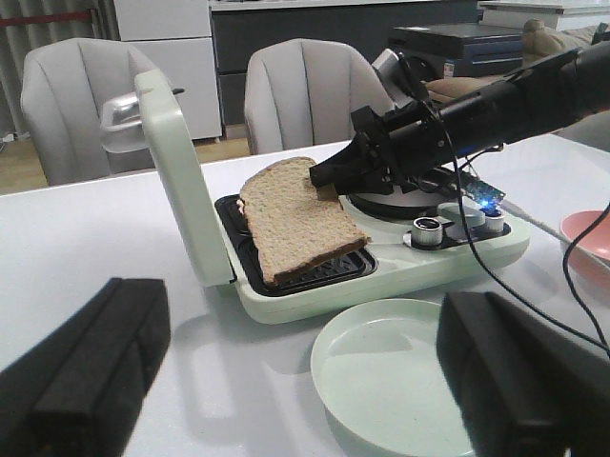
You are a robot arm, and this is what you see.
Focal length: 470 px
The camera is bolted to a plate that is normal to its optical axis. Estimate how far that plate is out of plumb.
29 degrees

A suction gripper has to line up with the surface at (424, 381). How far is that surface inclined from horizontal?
1 degree

